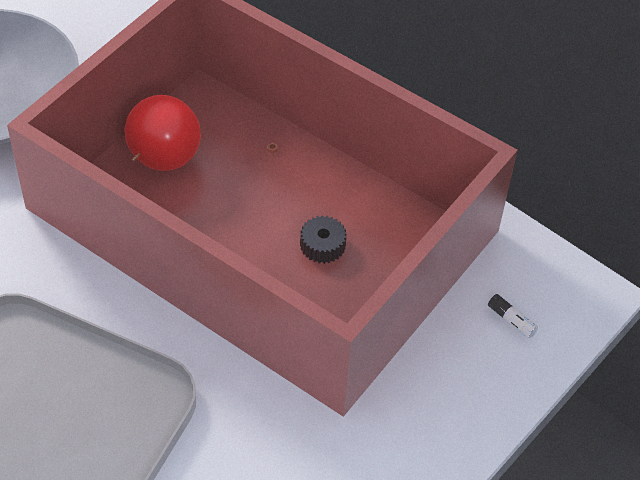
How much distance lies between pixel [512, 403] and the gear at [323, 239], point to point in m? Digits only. 0.23
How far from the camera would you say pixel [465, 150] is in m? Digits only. 1.22
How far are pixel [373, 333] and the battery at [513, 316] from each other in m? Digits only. 0.17
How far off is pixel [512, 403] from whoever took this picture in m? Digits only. 1.17
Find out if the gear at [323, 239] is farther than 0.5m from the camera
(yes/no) yes
